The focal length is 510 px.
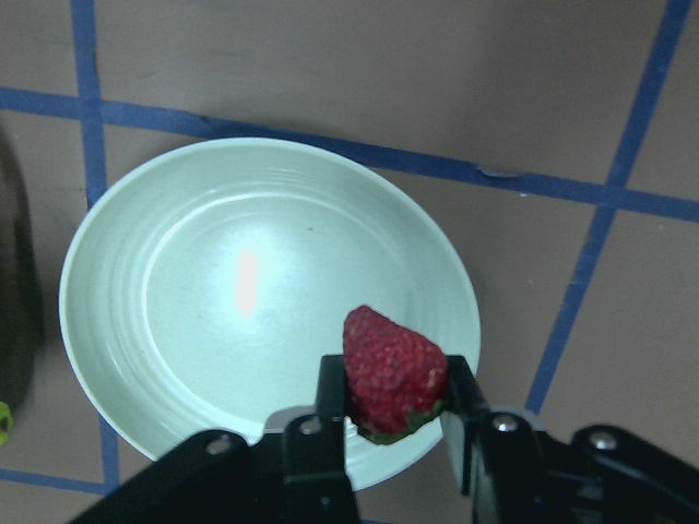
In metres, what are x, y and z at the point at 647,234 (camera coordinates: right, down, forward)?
(0.137, -0.013, 0.242)

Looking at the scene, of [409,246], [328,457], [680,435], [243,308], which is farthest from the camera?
[680,435]

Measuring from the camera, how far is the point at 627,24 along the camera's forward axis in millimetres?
206

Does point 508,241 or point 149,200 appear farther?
point 508,241

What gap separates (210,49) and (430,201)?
0.380 ft

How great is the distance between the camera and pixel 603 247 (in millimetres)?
245

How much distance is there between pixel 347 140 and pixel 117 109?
102 millimetres

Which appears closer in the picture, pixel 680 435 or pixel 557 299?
pixel 557 299

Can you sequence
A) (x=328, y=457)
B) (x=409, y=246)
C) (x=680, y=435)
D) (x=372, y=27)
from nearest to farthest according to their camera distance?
(x=328, y=457) < (x=372, y=27) < (x=409, y=246) < (x=680, y=435)

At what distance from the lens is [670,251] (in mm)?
246

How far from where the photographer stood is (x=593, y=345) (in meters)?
0.27

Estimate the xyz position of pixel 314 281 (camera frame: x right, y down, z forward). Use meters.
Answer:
(-0.022, 0.010, 0.250)

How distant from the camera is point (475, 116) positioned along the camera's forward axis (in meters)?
0.22

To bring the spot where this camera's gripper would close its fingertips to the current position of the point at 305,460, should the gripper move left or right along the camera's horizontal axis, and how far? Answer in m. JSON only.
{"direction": "left", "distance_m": 0.022}

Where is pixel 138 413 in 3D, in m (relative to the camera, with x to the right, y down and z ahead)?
(-0.116, 0.080, 0.268)

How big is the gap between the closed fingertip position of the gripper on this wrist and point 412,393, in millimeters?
26

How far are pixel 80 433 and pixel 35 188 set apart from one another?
15.1 cm

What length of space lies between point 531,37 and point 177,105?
152mm

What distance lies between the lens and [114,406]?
10.27 inches

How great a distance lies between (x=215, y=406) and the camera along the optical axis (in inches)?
11.03

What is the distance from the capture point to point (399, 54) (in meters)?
0.21

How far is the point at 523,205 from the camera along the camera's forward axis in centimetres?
23.8

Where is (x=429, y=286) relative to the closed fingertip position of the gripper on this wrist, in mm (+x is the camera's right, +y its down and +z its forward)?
(22, -26, 81)

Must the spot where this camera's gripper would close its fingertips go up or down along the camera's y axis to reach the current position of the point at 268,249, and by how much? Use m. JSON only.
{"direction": "up", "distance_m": 0.044}

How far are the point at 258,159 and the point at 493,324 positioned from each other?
0.473 ft

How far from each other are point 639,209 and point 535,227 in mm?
48

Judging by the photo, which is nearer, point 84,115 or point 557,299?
point 84,115
